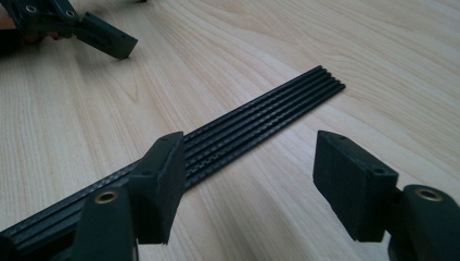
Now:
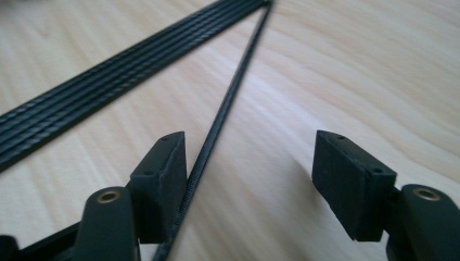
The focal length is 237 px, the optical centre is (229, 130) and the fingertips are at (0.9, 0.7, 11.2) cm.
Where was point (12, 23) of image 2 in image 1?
[107, 86]
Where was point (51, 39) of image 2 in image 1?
[139, 104]
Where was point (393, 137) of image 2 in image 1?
out of view
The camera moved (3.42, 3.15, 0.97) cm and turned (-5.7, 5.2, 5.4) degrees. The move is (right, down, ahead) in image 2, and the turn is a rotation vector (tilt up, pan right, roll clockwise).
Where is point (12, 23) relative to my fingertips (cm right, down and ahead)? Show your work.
Same point in image 1: (107, 86)
Lens distortion: small
With the camera's turn undone = (107, 86) rotated by (5.7, -5.2, -5.4) degrees = (70, 72)
Disparity in x = 70 - 12 = 58 px
Pixels from centre = 70 - 229 = -159 px
Depth = (focal length * move right - pixels from centre * move ahead) / disparity = (237 * 3.42 - (-159) * 0.97) / 58 = (810.54 - (-154.23)) / 58 = 964.77 / 58 = 16.6 cm
Right of the camera = (x - centre x) * depth / focal length = (12 - 229) * 16.6 / 237 = -15.2 cm
Down from the camera = (y - centre y) * depth / focal length = (23 - 130) * 16.6 / 237 = -7.5 cm
From the fingertips = (right, down, depth) - fingertips = (-15.2, -7.5, 16.6) - (0.9, 0.7, 11.2) = (-16.1, -8.2, 5.4) cm
Is that point where the fingertips would close? no
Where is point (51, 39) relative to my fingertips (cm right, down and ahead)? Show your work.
Same point in image 1: (139, 104)
Lens distortion: small
With the camera's turn undone = (139, 104) rotated by (5.7, -5.2, -5.4) degrees = (109, 88)
Disparity in x = 109 - 51 = 58 px
Pixels from centre = 109 - 229 = -120 px
Depth = (focal length * move right - pixels from centre * move ahead) / disparity = (237 * 3.42 - (-120) * 0.97) / 58 = (810.54 - (-116.4)) / 58 = 926.94 / 58 = 16.0 cm
Right of the camera: about -12.2 cm
Down from the camera: about -6.2 cm
From the fingertips = (right, down, depth) - fingertips = (-12.2, -6.2, 16.0) - (0.9, 0.7, 11.2) = (-13.1, -6.9, 4.8) cm
Is that point where the fingertips would close? no
